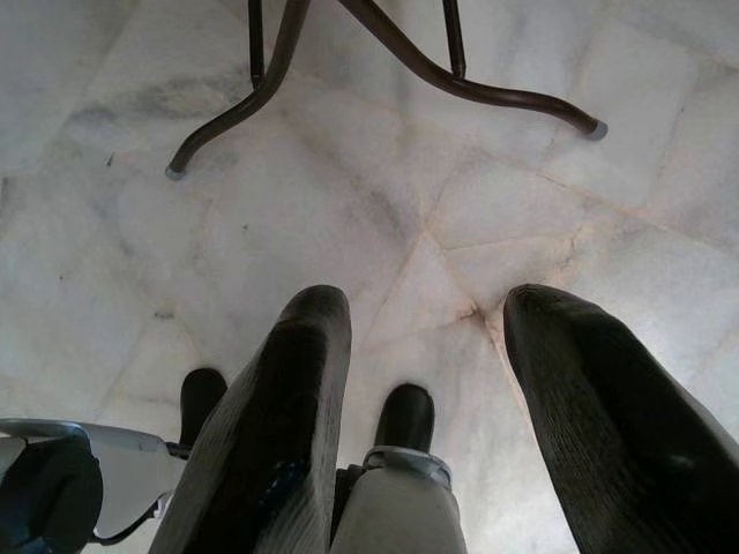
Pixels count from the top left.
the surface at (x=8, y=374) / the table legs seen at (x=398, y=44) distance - 75 centimetres
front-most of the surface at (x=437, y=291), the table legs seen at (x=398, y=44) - the table legs seen at (x=398, y=44)
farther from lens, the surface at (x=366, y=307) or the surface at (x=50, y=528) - the surface at (x=366, y=307)
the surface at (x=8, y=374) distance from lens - 72 centimetres
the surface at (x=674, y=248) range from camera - 63 centimetres
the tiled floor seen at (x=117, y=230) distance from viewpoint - 74 centimetres
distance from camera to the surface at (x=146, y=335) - 70 centimetres
